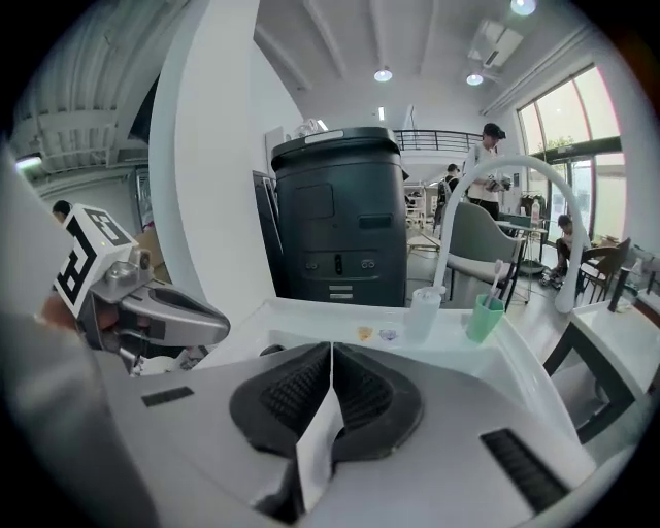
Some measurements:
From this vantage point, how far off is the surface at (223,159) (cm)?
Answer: 30.2 cm
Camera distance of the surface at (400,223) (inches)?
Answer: 21.6 in
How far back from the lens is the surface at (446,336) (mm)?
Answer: 289 mm
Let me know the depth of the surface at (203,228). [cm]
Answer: 28.4 cm
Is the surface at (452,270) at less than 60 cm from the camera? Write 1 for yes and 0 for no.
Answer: 0
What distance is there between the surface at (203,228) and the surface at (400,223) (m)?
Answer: 0.610 m
